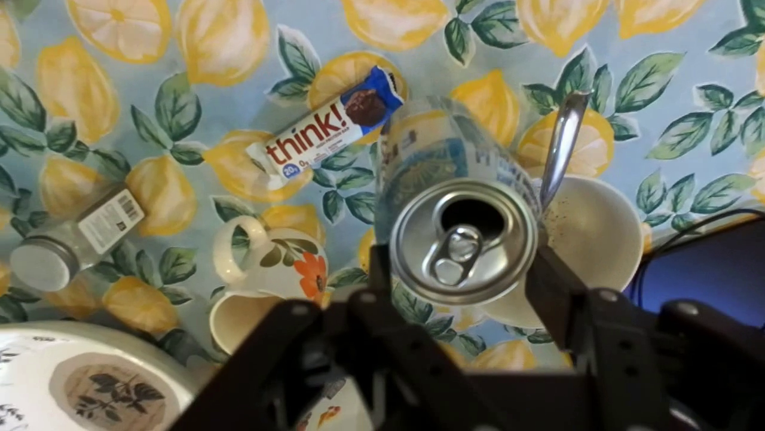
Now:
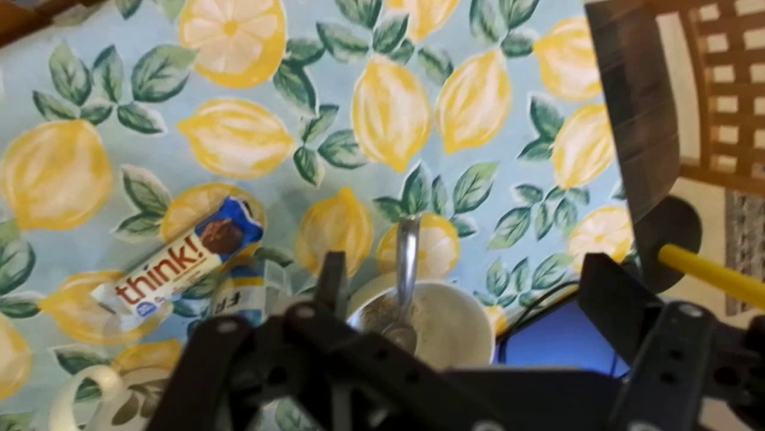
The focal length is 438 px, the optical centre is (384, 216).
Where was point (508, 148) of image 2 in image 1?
[701, 37]
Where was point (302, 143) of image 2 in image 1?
[456, 15]
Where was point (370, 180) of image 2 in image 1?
[524, 63]
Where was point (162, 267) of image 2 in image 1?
[308, 131]
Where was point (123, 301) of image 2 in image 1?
[272, 160]
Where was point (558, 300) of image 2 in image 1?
[721, 228]
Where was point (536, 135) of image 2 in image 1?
[744, 22]
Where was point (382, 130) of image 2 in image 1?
[549, 3]
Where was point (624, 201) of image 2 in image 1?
out of view
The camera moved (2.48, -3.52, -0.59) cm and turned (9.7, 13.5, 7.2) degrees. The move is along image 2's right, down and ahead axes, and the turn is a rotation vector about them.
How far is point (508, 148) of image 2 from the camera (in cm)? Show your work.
In image 1: (701, 37)
Lens distortion: small
Corrected for the turn = (701, 37) rotated by (-9.7, -13.5, -7.2) degrees = (537, 108)
Parallax in y = 108 − 148 = -40 px
Pixels from centre = 108 − 216 = -108 px
Depth = (focal length × move down − pixels from centre × move ahead) ÷ parallax = (438 × (-3.52) − (-108) × (-0.59)) ÷ (-40) = (-1541.76 − 63.72) ÷ (-40) = -1605.48 ÷ (-40) = 40.1 cm
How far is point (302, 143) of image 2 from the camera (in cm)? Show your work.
In image 1: (456, 15)
Lens distortion: small
Corrected for the turn = (456, 15) rotated by (-9.7, -13.5, -7.2) degrees = (331, 99)
Parallax in y = 99 − 143 = -44 px
Pixels from centre = 99 − 216 = -117 px
Depth = (focal length × move down − pixels from centre × move ahead) ÷ parallax = (438 × (-3.52) − (-117) × (-0.59)) ÷ (-44) = (-1541.76 − 69.03) ÷ (-44) = -1610.79 ÷ (-44) = 36.6 cm
